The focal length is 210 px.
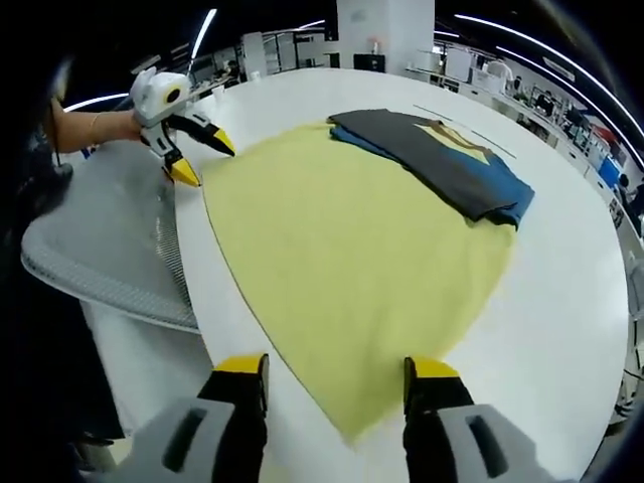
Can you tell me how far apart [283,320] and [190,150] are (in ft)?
1.37

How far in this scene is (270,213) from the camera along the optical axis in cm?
19.1

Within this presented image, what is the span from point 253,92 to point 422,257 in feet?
3.21

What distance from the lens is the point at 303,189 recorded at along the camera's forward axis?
0.684ft

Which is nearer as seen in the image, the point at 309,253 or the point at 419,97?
the point at 309,253

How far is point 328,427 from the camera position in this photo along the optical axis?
0.09 meters

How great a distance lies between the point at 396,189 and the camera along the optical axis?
20.3 cm

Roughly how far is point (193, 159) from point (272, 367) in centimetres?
37.1

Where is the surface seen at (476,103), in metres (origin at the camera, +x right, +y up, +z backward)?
(0.647, 0.694, -0.593)

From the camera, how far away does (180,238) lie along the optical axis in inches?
7.19

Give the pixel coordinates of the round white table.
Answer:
(574, 302)

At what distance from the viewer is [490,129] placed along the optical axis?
1.216ft

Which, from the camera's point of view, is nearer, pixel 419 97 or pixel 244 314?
pixel 244 314

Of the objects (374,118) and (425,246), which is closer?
(425,246)

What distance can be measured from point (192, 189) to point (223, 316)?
0.20 meters

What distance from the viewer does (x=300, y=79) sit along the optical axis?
2.480ft

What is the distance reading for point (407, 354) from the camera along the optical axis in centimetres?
11.6

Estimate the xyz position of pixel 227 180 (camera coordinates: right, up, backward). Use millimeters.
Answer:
(-131, 98, -234)

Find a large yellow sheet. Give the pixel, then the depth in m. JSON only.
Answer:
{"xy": [352, 252], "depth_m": 0.161}
